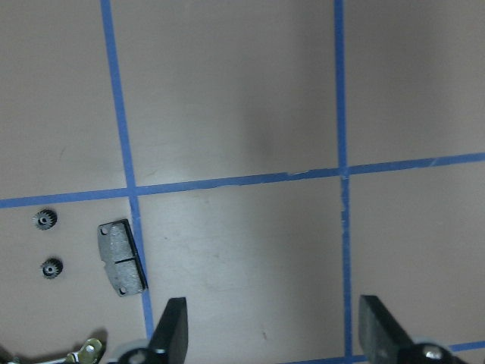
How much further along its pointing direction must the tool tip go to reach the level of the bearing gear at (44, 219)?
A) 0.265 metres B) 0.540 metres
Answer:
A) 0.265 metres
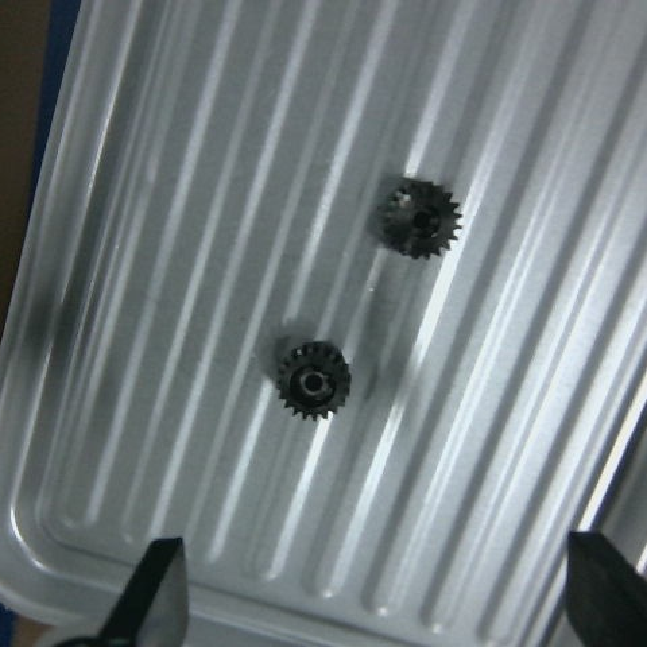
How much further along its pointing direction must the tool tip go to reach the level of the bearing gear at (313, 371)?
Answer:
0.024 metres
